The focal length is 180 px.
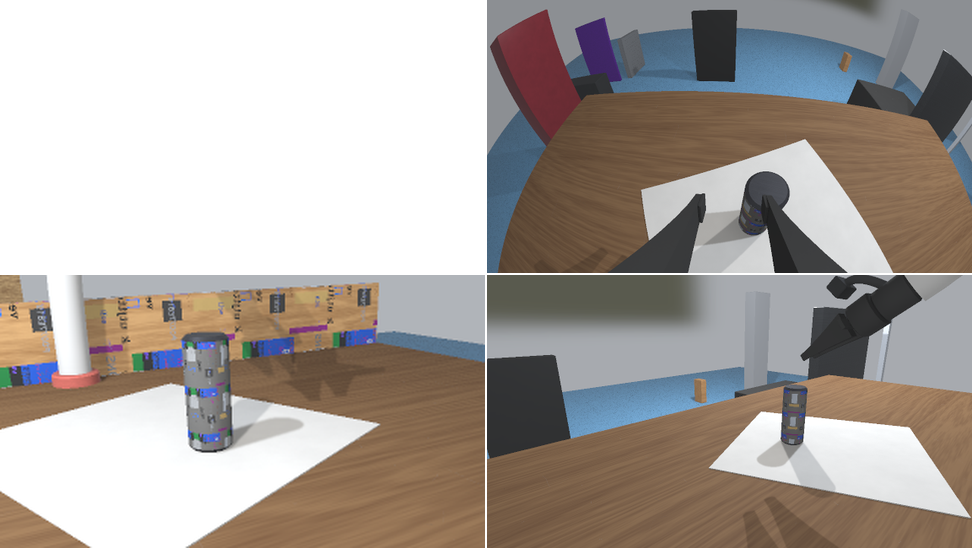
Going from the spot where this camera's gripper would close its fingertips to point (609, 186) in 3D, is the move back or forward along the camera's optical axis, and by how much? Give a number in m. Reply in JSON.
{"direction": "forward", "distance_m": 0.216}

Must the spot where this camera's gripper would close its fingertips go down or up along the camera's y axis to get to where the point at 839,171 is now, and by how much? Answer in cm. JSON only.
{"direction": "down", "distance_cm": 4.0}

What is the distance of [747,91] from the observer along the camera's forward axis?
184.4cm

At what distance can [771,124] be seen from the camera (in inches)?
18.34

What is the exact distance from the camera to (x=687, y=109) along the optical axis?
0.50 m

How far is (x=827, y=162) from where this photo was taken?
38.0 cm

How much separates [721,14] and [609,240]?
178.3cm

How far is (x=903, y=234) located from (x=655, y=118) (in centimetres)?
71.5

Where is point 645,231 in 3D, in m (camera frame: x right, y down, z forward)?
(-0.153, 0.172, 0.271)

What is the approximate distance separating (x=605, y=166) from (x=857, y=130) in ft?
2.32

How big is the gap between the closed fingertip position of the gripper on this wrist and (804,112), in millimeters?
466

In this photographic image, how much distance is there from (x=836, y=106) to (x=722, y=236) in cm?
53.2

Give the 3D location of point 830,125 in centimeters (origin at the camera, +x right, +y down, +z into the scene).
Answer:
(29.6, -3.4, 47.0)

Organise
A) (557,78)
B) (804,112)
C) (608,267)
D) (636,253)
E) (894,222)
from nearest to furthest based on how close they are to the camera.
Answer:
(636,253) < (608,267) < (894,222) < (804,112) < (557,78)

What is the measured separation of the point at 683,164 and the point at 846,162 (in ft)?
1.27

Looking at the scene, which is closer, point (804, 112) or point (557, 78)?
point (804, 112)

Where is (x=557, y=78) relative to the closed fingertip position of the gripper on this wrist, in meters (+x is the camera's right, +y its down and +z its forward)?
(-1.125, -0.422, 0.643)

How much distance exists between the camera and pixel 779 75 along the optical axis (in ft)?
6.92

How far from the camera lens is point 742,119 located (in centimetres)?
47.4

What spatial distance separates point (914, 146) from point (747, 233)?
0.68m

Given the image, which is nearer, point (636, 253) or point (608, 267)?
point (636, 253)

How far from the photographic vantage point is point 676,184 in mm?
341

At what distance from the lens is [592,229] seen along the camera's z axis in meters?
0.26

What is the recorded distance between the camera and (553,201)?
0.28 m

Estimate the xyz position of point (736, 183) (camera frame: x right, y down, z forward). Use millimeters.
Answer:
(14, 92, 346)

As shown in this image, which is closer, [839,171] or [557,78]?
[839,171]

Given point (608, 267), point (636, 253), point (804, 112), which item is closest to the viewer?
point (636, 253)
